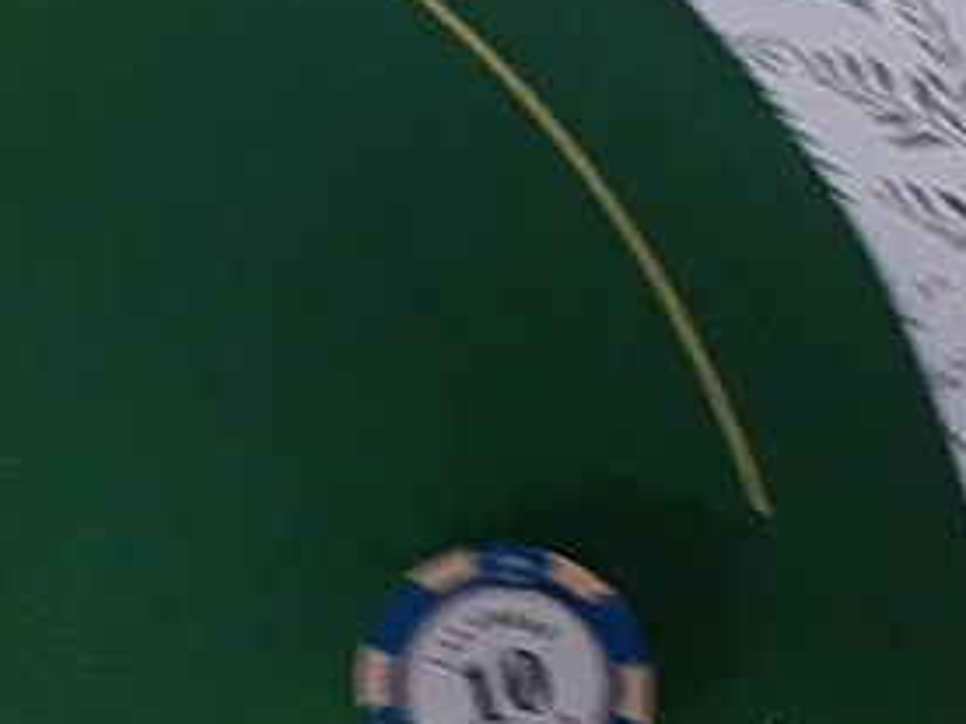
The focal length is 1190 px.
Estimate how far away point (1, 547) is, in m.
0.179
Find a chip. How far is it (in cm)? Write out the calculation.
Position in the image: (502, 683)
Edge pixels: (362, 710), (646, 653)
Apparent size = √((646 − 362)² + (710 − 653)²) = 290 px
Actual size ≈ 4.0 cm
Depth = focal length × actual size / apparent size = 1190 × 4.0 / 290 = 16.4 cm
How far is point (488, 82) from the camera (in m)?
0.205
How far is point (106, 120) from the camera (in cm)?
19.6
